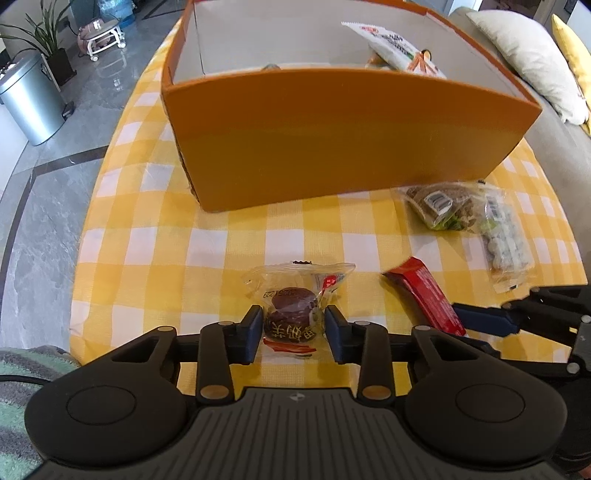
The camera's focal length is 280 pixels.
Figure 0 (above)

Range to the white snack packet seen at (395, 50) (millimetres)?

The white snack packet seen at (395, 50) sits 200 mm from the camera.

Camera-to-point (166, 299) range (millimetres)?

Point (166, 299) has a depth from the camera of 175 mm.

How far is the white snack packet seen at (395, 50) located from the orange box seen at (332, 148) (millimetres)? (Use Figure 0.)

A string stretched from the white snack packet seen at (395, 50) to the orange box seen at (332, 148) would measure 148 mm.

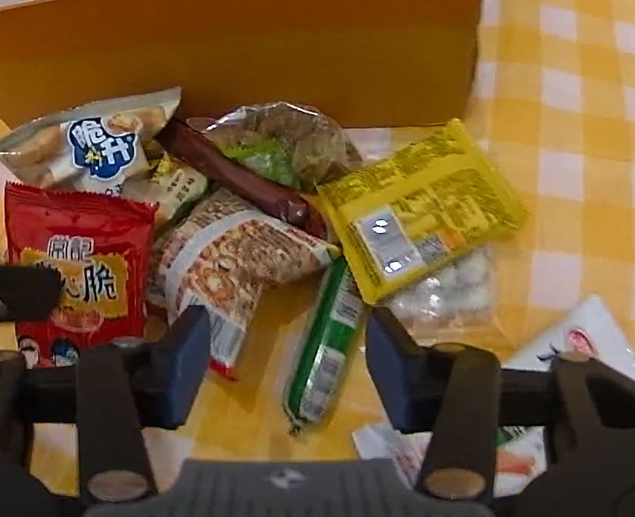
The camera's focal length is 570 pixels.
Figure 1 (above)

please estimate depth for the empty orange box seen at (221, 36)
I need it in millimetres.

The distance from the camera to the empty orange box seen at (221, 36) comes out to 257 mm.

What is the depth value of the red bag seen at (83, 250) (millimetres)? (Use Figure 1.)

The camera sees the red bag seen at (83, 250) at a depth of 245 mm.

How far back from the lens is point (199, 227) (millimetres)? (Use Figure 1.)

Measured from the camera, point (199, 227) is 258 mm away.

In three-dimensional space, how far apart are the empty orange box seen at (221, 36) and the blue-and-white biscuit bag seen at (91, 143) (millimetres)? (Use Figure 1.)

The Euclidean distance from the empty orange box seen at (221, 36) to the blue-and-white biscuit bag seen at (91, 143) measures 83 mm.

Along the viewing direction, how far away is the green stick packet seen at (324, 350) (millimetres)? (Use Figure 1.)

Measured from the camera, the green stick packet seen at (324, 350) is 264 mm away.

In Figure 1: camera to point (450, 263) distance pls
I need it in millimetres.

Point (450, 263) lies at roughly 273 mm from the camera.

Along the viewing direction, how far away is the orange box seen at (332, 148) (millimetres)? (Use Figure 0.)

The orange box seen at (332, 148) appears at a camera distance of 164 mm.

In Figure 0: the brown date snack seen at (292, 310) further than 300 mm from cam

Nope.

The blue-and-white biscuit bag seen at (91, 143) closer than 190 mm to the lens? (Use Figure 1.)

Nope.

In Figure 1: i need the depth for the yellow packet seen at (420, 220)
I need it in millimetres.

Seen from the camera, the yellow packet seen at (420, 220) lies at a depth of 274 mm.

